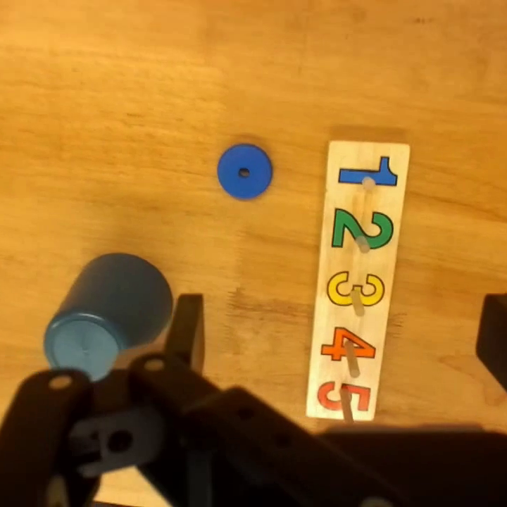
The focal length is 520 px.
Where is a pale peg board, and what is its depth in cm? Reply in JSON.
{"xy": [357, 263], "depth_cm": 37.8}
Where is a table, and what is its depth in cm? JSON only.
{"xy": [12, 141], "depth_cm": 37.3}
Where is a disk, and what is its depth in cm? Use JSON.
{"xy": [244, 186], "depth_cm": 36.7}
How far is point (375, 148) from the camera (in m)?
0.35
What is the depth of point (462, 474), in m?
0.09
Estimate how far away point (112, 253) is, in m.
0.39
